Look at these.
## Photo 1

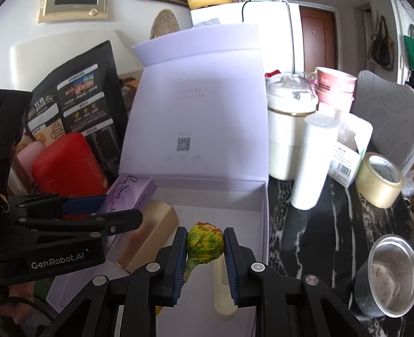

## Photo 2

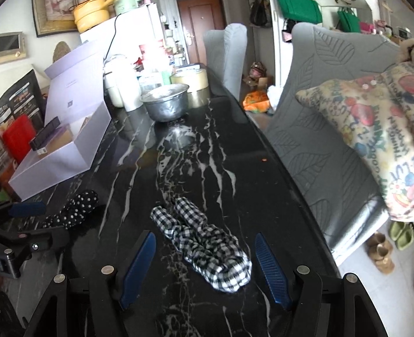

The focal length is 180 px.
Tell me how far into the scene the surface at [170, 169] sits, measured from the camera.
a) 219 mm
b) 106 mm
a) 219 mm
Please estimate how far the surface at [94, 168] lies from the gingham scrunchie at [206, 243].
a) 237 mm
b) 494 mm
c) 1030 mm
a) 237 mm
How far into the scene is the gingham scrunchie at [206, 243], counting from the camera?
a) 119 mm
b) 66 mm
a) 119 mm
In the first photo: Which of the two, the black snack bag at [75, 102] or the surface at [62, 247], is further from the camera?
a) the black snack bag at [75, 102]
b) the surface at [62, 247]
a) the black snack bag at [75, 102]
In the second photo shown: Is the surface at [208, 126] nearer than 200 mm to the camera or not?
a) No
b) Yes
a) No
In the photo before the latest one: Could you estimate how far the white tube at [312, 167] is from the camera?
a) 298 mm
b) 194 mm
b) 194 mm
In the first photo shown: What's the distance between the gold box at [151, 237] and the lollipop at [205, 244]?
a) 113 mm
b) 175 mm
a) 113 mm
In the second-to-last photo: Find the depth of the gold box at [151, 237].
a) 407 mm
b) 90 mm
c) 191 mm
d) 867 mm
c) 191 mm
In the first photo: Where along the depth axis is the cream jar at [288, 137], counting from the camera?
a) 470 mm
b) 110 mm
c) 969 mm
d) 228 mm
d) 228 mm
